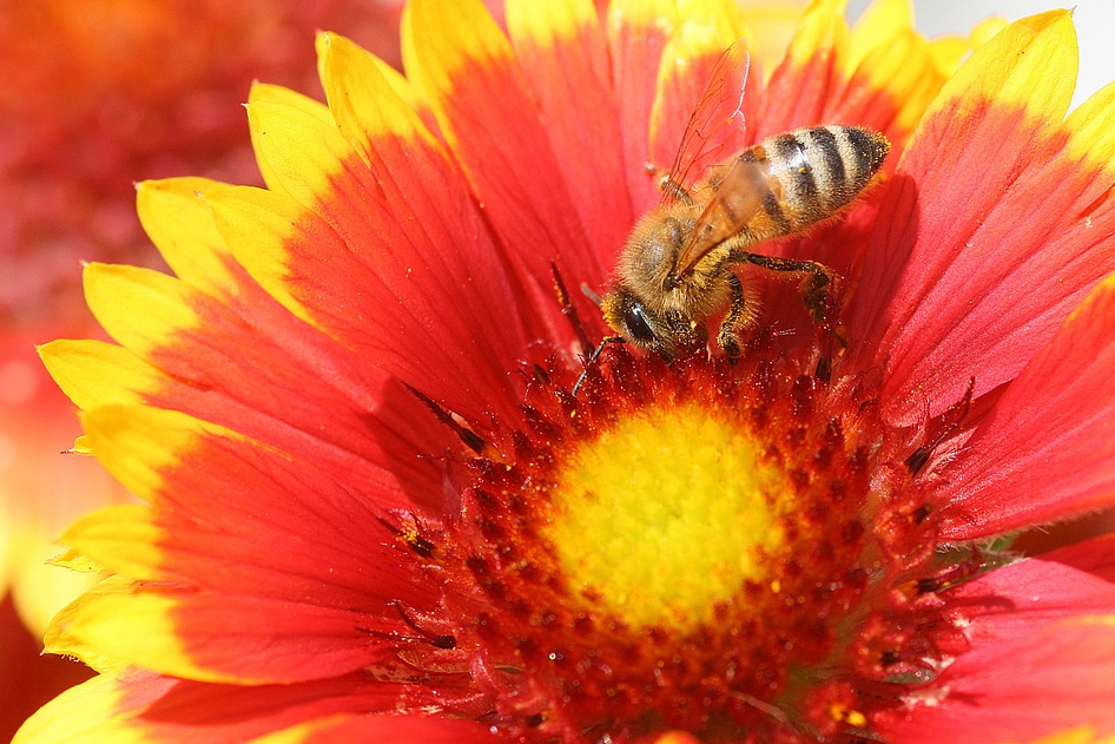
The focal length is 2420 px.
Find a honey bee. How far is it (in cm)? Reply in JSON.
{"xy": [731, 222], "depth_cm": 11.5}
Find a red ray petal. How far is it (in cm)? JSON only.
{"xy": [276, 390], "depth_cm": 10.4}
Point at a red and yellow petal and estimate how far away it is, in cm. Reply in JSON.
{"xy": [1010, 218], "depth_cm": 10.3}
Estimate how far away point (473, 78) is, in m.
0.108
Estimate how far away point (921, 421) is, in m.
0.106
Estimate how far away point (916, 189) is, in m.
0.106
